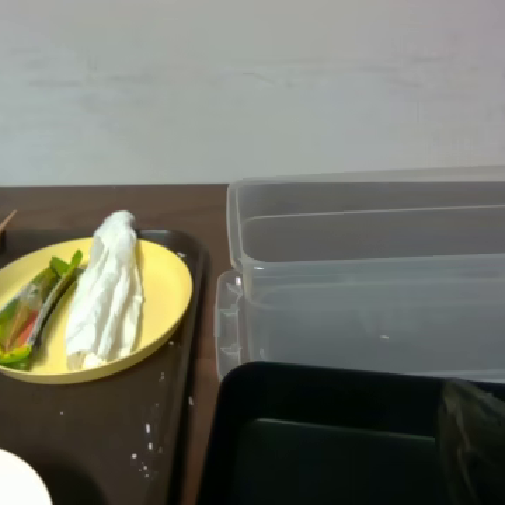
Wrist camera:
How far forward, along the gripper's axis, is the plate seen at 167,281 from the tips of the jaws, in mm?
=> Roughly 284 mm.
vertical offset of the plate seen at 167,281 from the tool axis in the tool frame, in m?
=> You'd move 0.121 m down.
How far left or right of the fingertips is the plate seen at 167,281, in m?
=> For the plate seen at 167,281: 0.035 m left.
